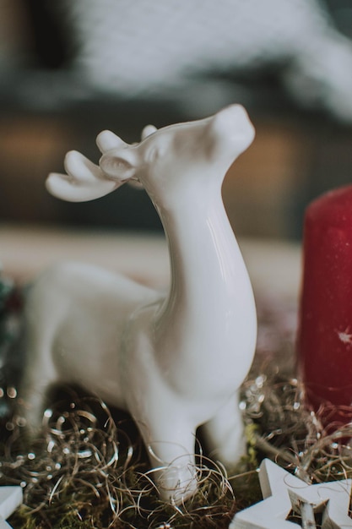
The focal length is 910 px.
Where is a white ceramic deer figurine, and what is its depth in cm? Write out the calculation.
Location: (147, 324)
Edges: (160, 493), (167, 128)
Span in pixels = √((167 − 160)² + (493 − 128)²) = 365 px
True span ≈ 13.0 cm
Depth = focal length × true span / span in pixels = 910 × 13.0 / 365 = 32.4 cm
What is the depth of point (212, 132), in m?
0.29
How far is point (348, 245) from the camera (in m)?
0.34
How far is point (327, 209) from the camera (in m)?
0.36
